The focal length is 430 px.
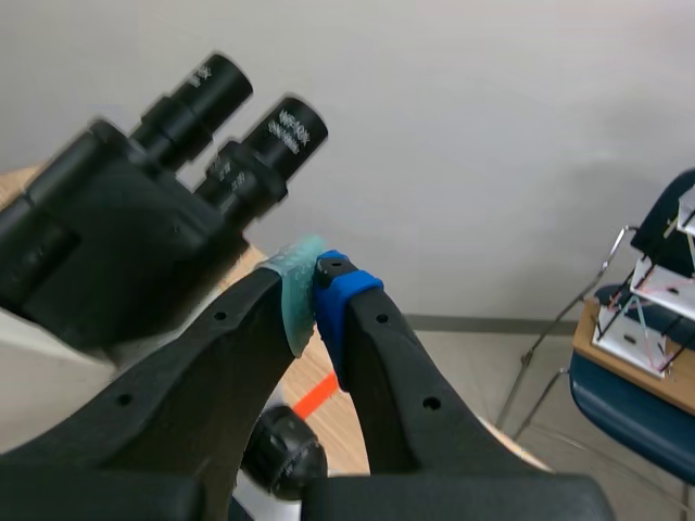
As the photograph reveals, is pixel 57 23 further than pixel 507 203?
No

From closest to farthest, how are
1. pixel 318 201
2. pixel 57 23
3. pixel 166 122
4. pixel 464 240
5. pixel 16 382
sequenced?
pixel 16 382
pixel 166 122
pixel 57 23
pixel 318 201
pixel 464 240

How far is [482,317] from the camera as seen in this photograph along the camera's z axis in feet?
4.903

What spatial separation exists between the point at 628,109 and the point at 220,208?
3.696ft

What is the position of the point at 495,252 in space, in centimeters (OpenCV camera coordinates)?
(43.1, -1.8, 129.8)

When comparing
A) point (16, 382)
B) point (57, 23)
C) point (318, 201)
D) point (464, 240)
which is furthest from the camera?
point (464, 240)

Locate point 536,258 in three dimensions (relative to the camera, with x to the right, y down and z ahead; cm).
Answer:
(56.6, 0.2, 131.5)

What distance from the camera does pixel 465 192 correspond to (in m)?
1.146

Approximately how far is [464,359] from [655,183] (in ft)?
2.532

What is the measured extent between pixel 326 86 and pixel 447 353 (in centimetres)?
96.5

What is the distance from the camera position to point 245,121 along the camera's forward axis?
0.988m

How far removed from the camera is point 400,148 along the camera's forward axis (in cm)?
105.1

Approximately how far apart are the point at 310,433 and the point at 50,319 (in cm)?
20.5

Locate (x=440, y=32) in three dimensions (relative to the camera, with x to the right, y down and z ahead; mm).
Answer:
(177, -466, 868)

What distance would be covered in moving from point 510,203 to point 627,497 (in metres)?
0.871

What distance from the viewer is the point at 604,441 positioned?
4.183ft

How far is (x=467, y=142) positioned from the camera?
1046mm

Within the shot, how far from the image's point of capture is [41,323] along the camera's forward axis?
153mm

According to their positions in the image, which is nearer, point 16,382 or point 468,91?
point 16,382

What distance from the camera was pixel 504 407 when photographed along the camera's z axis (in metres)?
1.325

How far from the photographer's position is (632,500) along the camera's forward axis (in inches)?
45.10

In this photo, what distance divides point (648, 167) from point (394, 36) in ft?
2.484

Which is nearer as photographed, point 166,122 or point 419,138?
point 166,122
